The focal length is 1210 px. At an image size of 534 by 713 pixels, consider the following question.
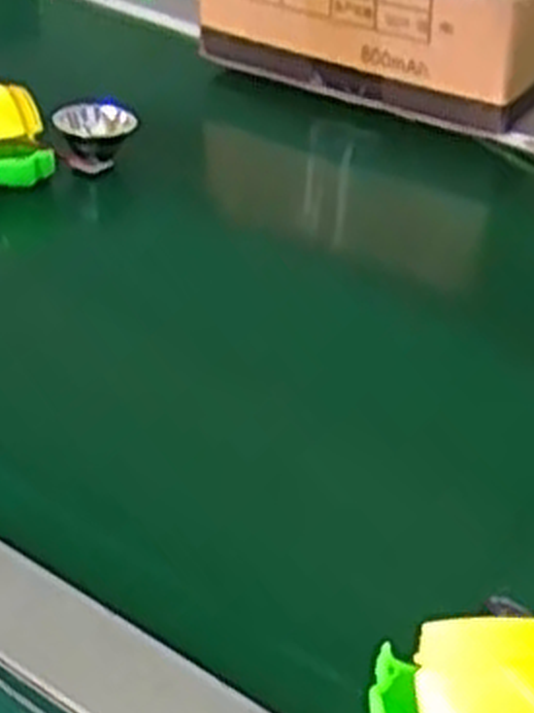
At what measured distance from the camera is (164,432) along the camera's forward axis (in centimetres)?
62.2

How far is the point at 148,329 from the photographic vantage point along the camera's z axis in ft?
2.17

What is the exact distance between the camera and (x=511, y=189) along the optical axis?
2.367 ft

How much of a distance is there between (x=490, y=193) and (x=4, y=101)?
0.28m

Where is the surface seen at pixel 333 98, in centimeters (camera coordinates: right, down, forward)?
(4.0, -15.5, 75.4)

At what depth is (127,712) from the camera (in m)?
0.39

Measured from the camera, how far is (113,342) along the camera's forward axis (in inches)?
25.74

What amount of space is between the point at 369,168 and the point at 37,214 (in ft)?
0.67

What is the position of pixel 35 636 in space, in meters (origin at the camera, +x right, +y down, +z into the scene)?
(-0.079, 0.096, 0.410)

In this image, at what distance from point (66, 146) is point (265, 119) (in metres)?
0.15

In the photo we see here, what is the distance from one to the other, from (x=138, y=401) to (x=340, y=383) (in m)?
0.11

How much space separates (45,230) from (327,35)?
198 millimetres

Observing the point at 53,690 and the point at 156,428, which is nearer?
the point at 53,690

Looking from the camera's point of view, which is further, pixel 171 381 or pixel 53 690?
pixel 171 381

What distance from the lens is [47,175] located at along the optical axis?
0.67 meters

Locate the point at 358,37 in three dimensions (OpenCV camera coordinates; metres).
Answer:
(0.052, -0.181, 0.714)

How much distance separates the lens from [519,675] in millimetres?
254

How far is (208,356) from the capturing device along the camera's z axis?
65.8 centimetres

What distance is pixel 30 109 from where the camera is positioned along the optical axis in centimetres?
67.9

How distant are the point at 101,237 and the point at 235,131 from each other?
0.424ft
